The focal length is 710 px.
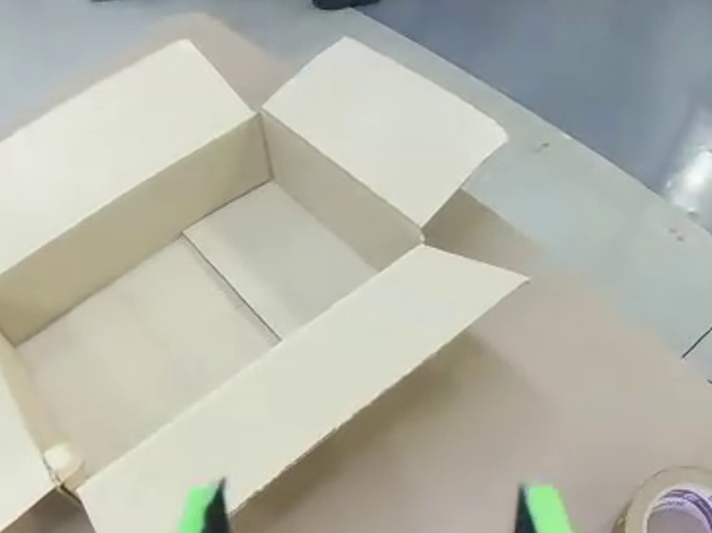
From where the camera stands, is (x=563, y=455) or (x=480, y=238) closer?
(x=563, y=455)

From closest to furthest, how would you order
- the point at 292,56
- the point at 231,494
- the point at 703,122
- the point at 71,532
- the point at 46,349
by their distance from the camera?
1. the point at 231,494
2. the point at 71,532
3. the point at 46,349
4. the point at 703,122
5. the point at 292,56

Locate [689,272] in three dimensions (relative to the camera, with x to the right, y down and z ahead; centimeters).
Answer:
(90.4, 0.4, 176.2)

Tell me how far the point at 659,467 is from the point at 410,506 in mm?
217

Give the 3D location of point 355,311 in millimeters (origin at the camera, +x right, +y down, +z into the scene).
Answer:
(-1, 34, 536)

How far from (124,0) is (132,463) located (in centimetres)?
295.8

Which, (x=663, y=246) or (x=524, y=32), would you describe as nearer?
(x=663, y=246)

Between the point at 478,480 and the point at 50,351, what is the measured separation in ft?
1.441

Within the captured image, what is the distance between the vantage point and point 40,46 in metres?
2.784

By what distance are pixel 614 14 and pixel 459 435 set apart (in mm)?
2533

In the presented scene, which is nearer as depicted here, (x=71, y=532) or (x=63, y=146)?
(x=71, y=532)

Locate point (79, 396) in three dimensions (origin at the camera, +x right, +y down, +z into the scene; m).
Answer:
(-0.265, 0.122, 0.631)

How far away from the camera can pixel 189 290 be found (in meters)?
0.703

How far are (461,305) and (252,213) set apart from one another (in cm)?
34.5

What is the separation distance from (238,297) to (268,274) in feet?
0.128

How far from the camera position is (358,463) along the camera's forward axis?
0.571m

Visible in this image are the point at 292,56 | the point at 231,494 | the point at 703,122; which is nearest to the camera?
the point at 231,494

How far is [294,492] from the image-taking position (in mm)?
559

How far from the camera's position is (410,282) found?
541 millimetres

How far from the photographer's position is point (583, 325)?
639 mm

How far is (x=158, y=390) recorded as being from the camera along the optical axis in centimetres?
63.0

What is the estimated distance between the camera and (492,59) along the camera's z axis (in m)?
2.428

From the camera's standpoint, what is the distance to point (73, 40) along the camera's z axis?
109.30 inches
